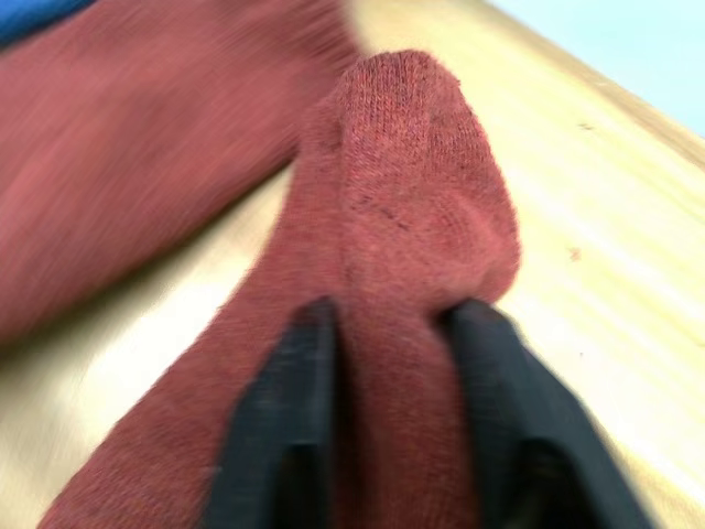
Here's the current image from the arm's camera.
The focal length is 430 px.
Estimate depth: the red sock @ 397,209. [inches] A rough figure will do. 4 in
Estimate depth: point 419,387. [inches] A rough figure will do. 3 in
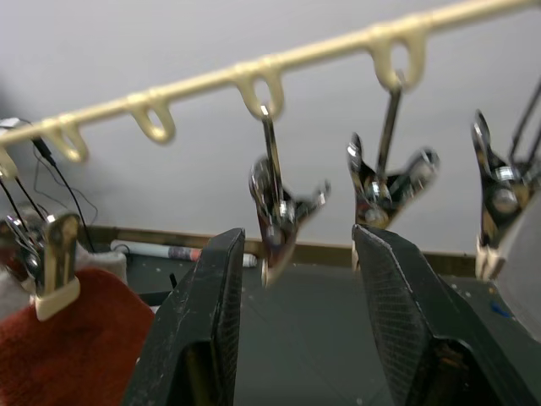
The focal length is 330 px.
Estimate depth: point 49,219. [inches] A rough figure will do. 7 in
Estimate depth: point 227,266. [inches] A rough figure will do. 3 in
